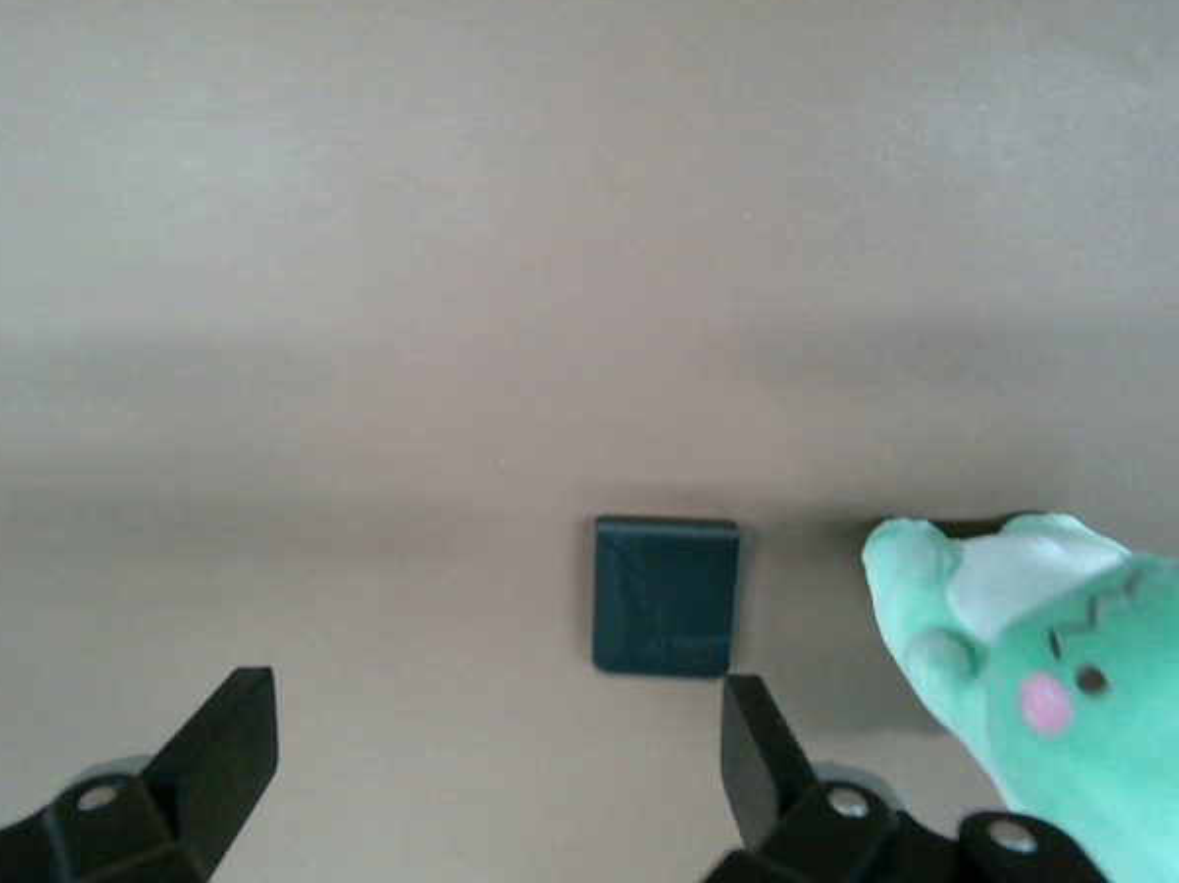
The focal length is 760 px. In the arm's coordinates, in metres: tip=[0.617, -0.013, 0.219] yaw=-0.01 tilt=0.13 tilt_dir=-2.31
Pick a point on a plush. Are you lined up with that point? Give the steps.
Plush: pixel (1032, 632)
Spot straight below the gripper: (570, 439)
Offset right in the picture ≈ 0.163 m
Offset up in the picture ≈ -0.032 m
Picture right, in the arm's axes = (cos(yaw), sin(yaw)) = (cos(-0.01), sin(-0.01)) = (1.000, -0.010)
Picture up, in the arm's axes = (-sin(yaw), cos(yaw)) = (0.010, 1.000)
Move = offset right × picture right + offset up × picture up = 0.163 × (1.000, -0.010) + (-0.032) × (0.010, 1.000) = (0.163, -0.034) m
New position = tip + move = (0.617, -0.013) + (0.163, -0.034) = (0.780, -0.047) m
Distance to move = √(0.163² + (-0.034)²) = 0.167 m
Lined up (within 0.02 m)? 0.167 ≥ 0.02, so no
